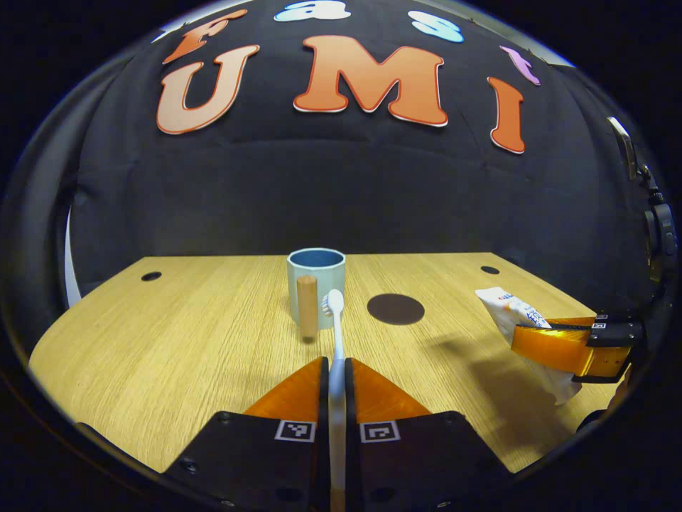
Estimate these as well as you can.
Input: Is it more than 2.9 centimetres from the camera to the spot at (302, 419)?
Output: yes
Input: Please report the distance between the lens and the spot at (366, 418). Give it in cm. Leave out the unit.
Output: 7.2
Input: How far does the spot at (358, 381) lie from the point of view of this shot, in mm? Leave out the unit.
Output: 107
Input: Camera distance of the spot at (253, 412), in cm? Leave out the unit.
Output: 7.5
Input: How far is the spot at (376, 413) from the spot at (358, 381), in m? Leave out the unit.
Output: 0.033
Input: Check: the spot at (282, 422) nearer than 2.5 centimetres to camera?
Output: no
